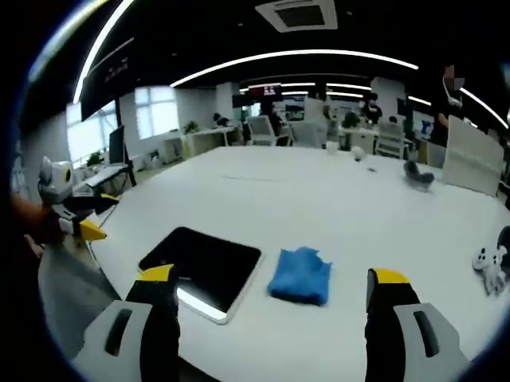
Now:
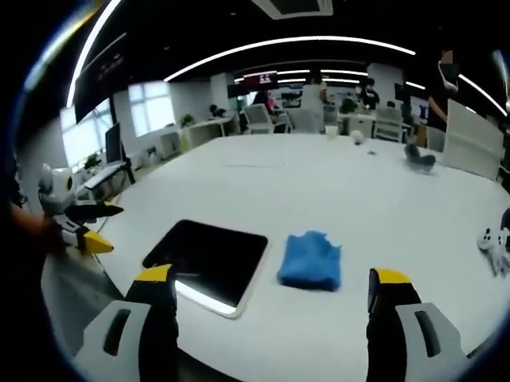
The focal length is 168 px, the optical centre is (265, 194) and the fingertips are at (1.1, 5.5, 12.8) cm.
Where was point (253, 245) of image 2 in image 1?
[246, 256]
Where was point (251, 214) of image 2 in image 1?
[246, 226]
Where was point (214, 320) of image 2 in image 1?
[204, 324]
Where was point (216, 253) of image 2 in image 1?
[210, 261]
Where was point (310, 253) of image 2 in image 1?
[301, 269]
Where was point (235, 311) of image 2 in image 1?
[225, 317]
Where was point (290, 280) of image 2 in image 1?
[280, 293]
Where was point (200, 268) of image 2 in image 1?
[194, 274]
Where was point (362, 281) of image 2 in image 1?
[351, 297]
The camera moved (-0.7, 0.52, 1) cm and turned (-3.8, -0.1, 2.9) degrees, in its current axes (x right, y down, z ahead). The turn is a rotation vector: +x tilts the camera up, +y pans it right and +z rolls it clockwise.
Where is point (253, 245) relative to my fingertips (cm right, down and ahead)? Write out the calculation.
In image 1: (246, 256)
Lens distortion: small
Corrected for the turn = (246, 256) rotated by (3.8, 0.1, -2.9) degrees = (250, 244)
Disparity in x = 250 - 253 = -3 px, too small to triangulate
Estimated depth ~ 29.1 cm
Right of the camera ~ -2.2 cm
Down from the camera ~ 9.2 cm
From the fingertips = (right, down, depth) - fingertips = (-2.2, 9.2, 29.1) - (1.1, 5.5, 12.8) = (-3.3, 3.7, 16.3) cm
Between the fingers? no
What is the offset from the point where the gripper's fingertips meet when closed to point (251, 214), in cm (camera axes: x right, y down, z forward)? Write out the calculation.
In image 1: (246, 226)
Lens distortion: small
Corrected for the turn = (246, 226) rotated by (3.8, 0.1, -2.9) degrees = (248, 215)
Disparity in x = 248 - 251 = -3 px, too small to triangulate
Estimated depth ~ 38.0 cm
Right of the camera = (x - centre x) * depth / focal length = (251 - 265) * 38.0 / 168 = -3.2 cm
Down from the camera = (y - centre y) * depth / focal length = (214 - 194) * 38.0 / 168 = 4.5 cm
From the fingertips = (right, down, depth) - fingertips = (-3.2, 4.5, 38.0) - (1.1, 5.5, 12.8) = (-4.3, -1.0, 25.2) cm
Between the fingers? no
